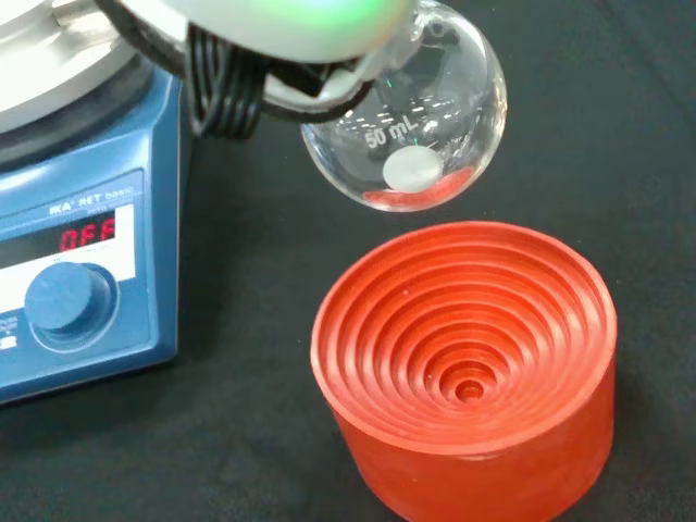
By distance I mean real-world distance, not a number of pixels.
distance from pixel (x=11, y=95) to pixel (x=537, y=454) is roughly 11.8 in
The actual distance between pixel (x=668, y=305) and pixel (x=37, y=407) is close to 10.6 in.
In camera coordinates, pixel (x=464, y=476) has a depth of 7.3 in.
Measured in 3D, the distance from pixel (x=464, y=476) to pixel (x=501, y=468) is 0.4 in.
